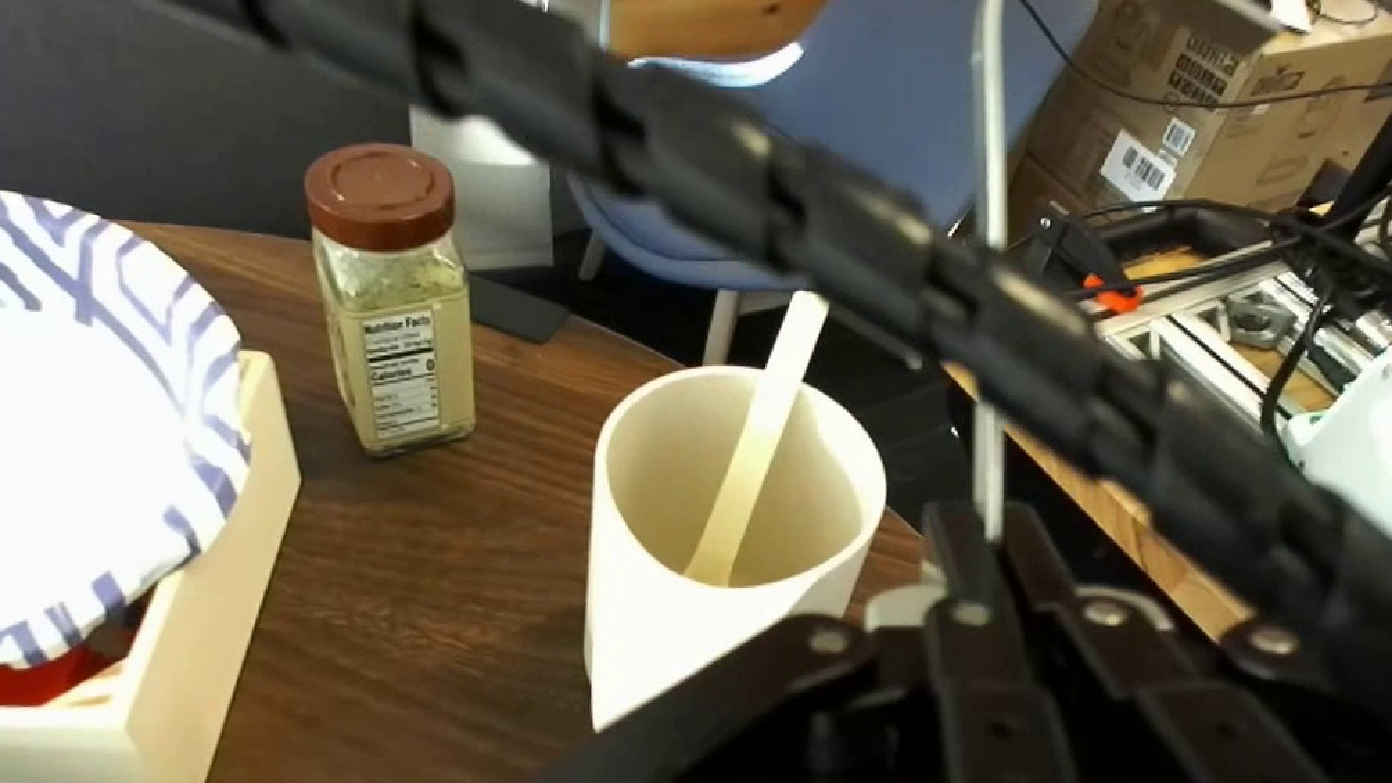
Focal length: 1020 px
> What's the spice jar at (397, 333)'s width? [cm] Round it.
I'd estimate 5 cm.
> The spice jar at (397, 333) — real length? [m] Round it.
About 0.11 m, I think.
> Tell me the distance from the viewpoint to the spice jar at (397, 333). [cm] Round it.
It's about 35 cm away.
